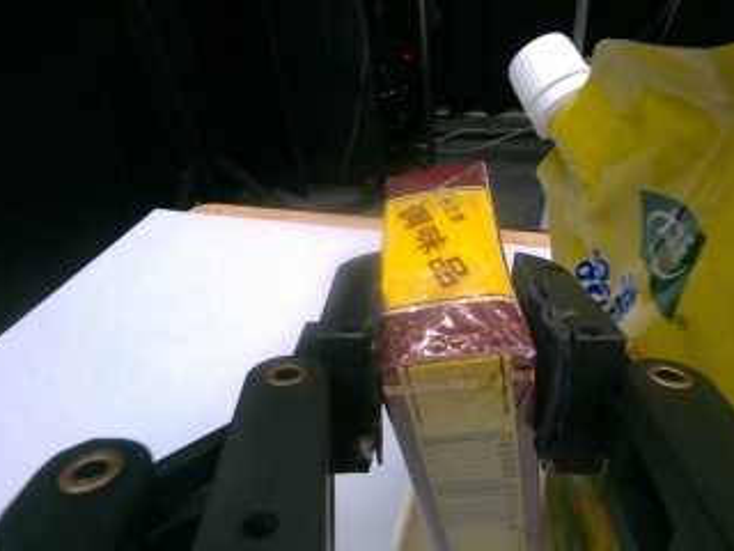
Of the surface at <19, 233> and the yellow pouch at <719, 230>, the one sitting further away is the surface at <19, 233>.
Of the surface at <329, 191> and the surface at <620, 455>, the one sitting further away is the surface at <329, 191>.
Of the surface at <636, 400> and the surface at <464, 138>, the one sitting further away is the surface at <464, 138>.
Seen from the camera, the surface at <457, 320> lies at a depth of 3.2 in.
